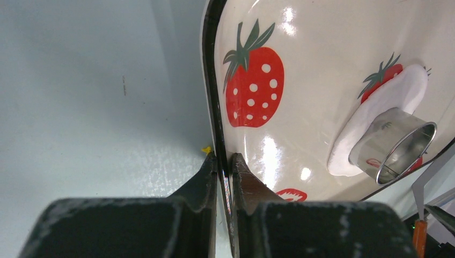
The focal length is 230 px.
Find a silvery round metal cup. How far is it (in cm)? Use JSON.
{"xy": [394, 142], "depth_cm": 18.9}
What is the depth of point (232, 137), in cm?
14.6
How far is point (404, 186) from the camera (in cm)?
39.7
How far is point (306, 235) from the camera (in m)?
0.03
